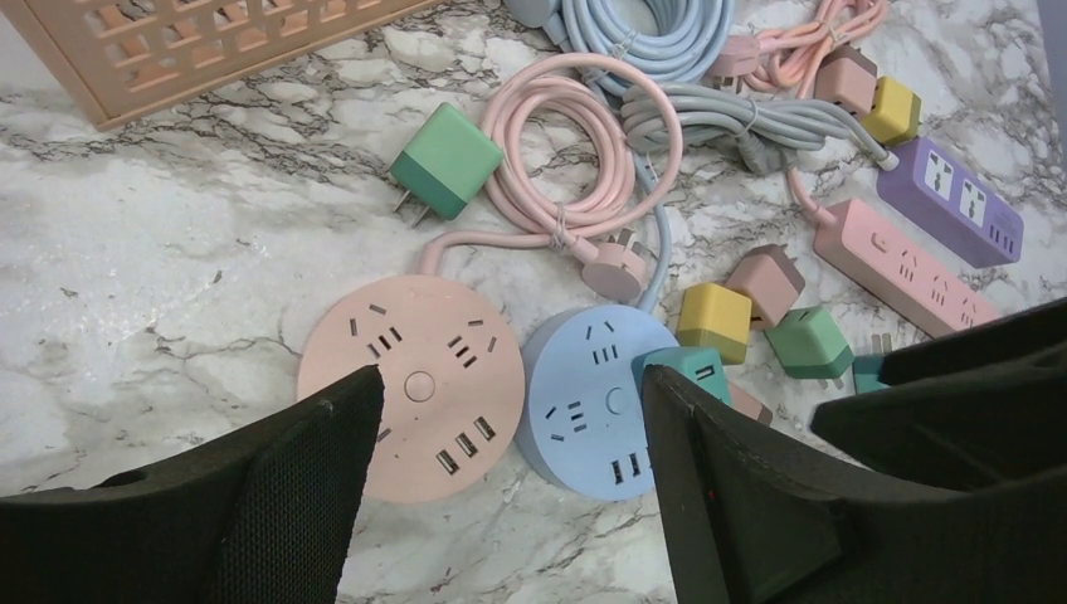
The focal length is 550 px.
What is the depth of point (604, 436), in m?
0.296
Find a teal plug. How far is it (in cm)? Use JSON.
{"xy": [442, 169], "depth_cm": 26.9}
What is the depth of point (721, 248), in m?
0.383
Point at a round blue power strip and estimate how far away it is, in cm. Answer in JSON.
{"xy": [579, 437], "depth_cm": 29.0}
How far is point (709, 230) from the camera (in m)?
0.379
